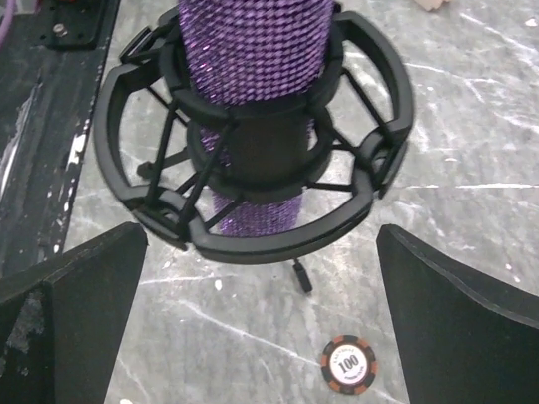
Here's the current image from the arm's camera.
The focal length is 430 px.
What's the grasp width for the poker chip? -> Roughly 4.1 centimetres.
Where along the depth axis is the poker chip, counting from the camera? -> 31.1 centimetres or so.
